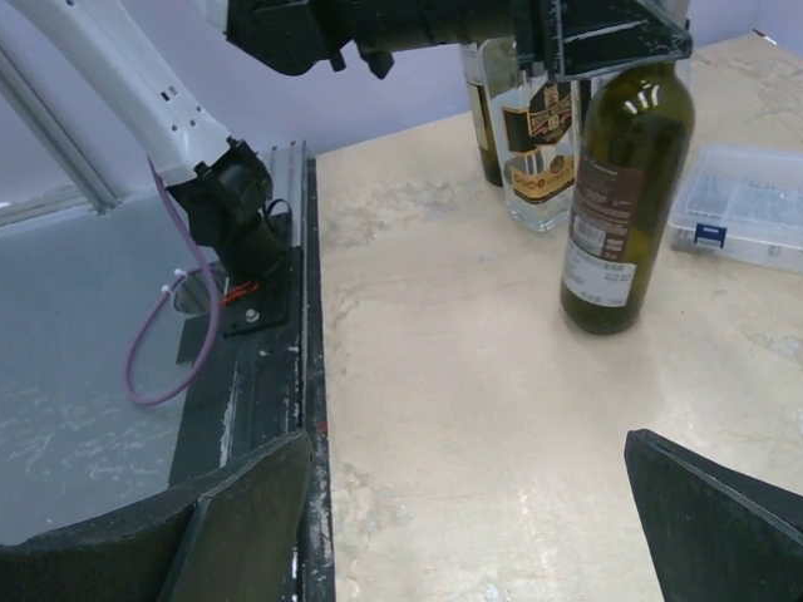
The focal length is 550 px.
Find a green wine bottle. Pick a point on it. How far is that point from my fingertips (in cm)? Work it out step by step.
Where the fingertips would meet: at (467, 442), depth ≈ 14.6 cm
Green wine bottle: at (641, 113), depth ≈ 33.5 cm
Forward = object depth - fingertip depth = 33.5 - 14.6 = 18.9 cm
Right of the fingertips ≈ 10.4 cm
Down from the fingertips ≈ -15.6 cm
Straight-line distance = √(forward² + right² + down²) = √(18.9² + 10.4² + (-15.6)²) = 26.6 cm
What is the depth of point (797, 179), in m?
0.519
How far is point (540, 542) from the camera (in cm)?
37.2
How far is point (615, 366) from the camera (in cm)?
45.9
